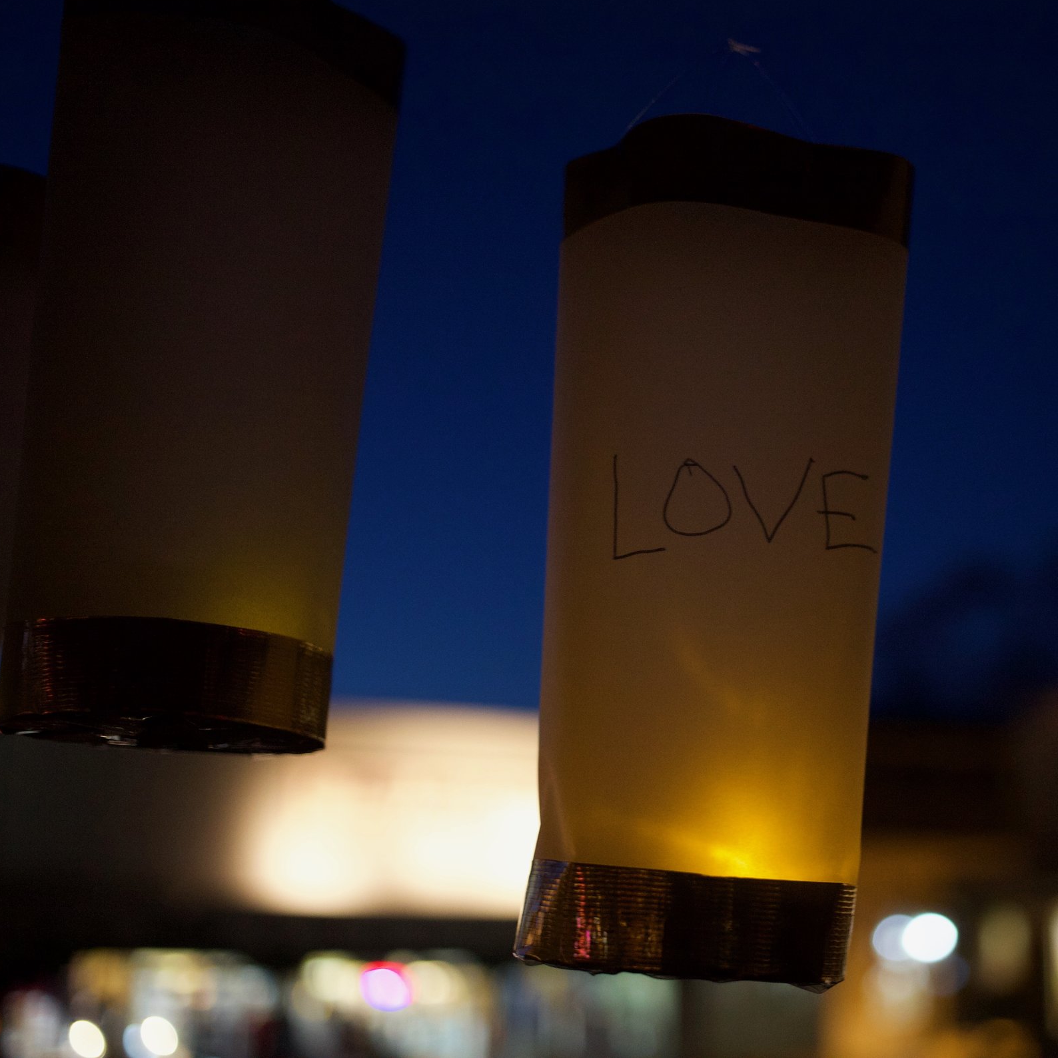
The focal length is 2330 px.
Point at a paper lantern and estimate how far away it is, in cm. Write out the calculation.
Position in the image: (715, 549)
Opposite edges: (682, 975), (742, 129)
Size in the image = √((742 - 682)² + (975 - 129)²) = 848 px
Real size ≈ 21.7 cm
Distance = focal length · real size / size in the image = 2330 · 21.7 / 848 = 59.6 cm
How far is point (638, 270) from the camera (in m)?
0.606
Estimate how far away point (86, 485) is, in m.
0.584
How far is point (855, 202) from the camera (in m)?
0.616
